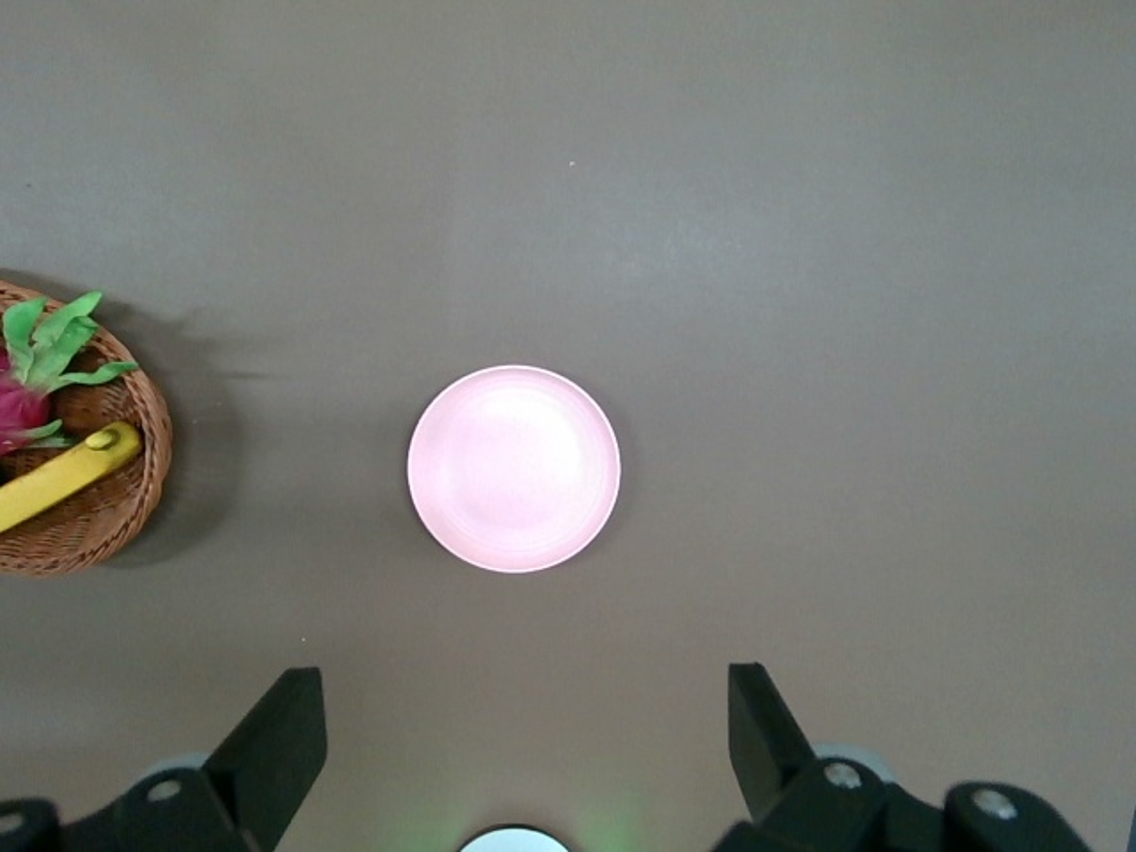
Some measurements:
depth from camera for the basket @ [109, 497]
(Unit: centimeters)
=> Around 62.8 centimeters
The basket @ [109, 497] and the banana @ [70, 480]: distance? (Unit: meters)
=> Around 0.046 meters
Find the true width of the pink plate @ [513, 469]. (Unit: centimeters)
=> Around 19.8 centimeters
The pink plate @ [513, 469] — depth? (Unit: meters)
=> Around 0.652 meters
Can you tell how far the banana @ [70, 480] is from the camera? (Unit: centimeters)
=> Around 58.7 centimeters
